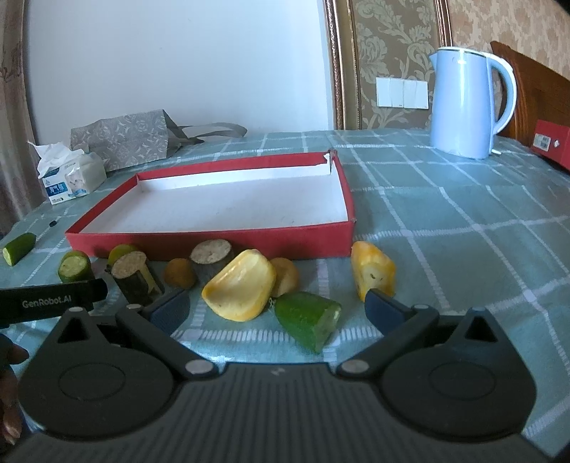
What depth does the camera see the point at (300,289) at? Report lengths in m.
0.195 m.
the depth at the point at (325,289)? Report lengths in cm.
19.2 cm.
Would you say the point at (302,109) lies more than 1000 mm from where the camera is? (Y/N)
N.
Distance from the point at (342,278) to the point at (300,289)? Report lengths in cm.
3.4 cm.
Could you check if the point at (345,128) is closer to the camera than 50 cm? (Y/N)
N.
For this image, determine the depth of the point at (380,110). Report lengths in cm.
69.0 cm.
